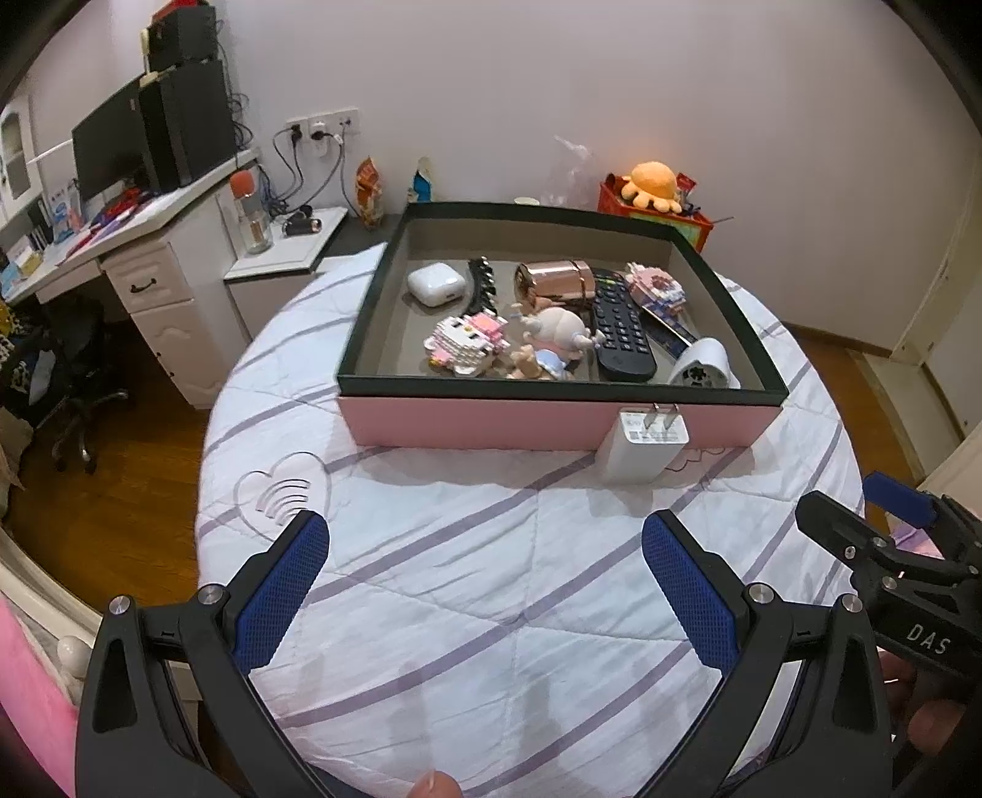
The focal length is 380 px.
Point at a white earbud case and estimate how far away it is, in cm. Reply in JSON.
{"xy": [436, 283], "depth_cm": 29.3}
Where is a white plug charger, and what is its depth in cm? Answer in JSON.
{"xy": [642, 444], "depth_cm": 18.1}
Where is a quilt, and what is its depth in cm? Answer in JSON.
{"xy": [491, 552], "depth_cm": 18.5}
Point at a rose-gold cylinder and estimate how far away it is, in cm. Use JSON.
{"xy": [552, 283], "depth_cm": 26.5}
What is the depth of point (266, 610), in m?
0.07
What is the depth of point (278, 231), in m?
0.99
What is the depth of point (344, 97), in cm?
80.0
